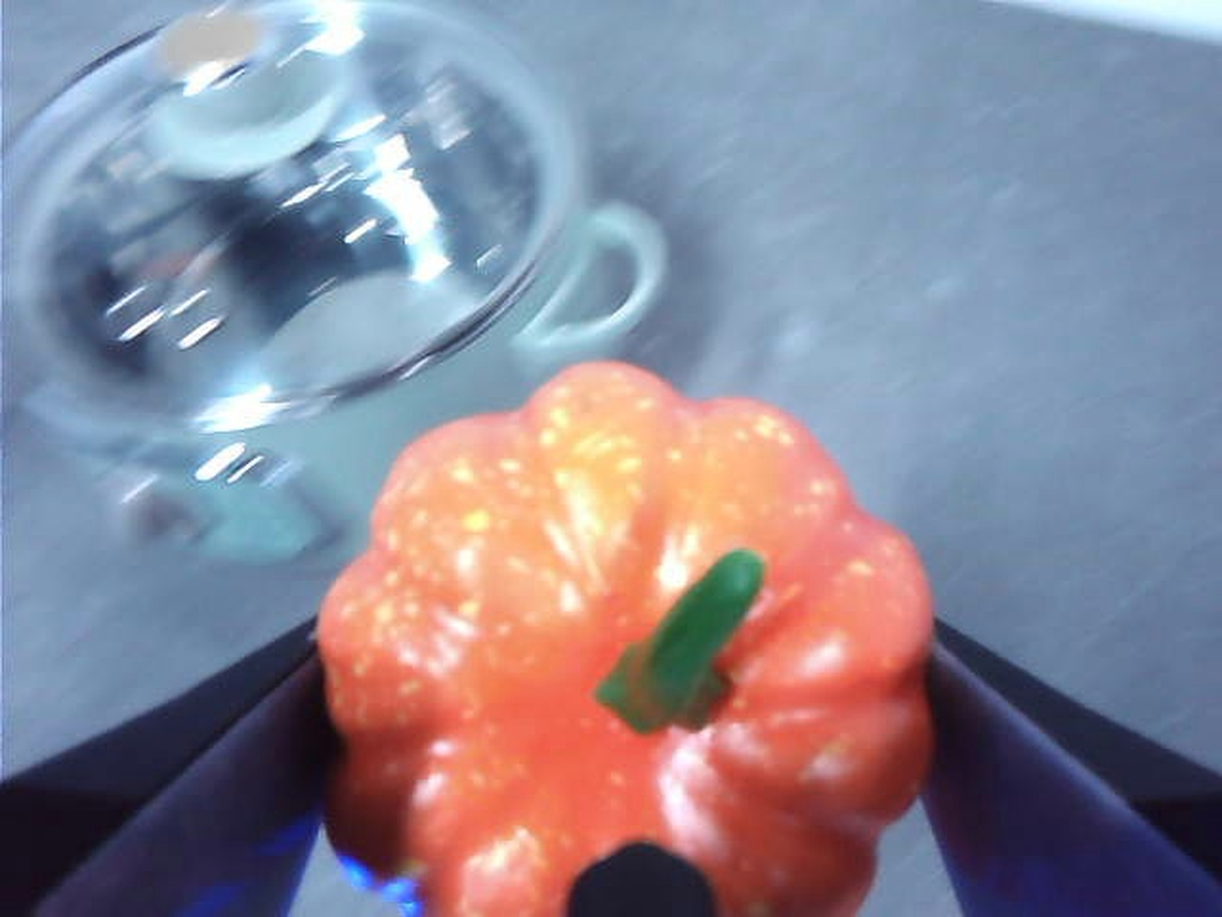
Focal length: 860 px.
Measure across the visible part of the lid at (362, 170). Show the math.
Real size ~ 22.5 cm
Edge pixels: (14, 300), (551, 100)
Size in pixels = sqrt((551 - 14)**2 + (300 - 100)**2) = 573 px
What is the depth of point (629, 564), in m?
0.093
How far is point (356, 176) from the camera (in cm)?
44.6
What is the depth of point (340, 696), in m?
0.100
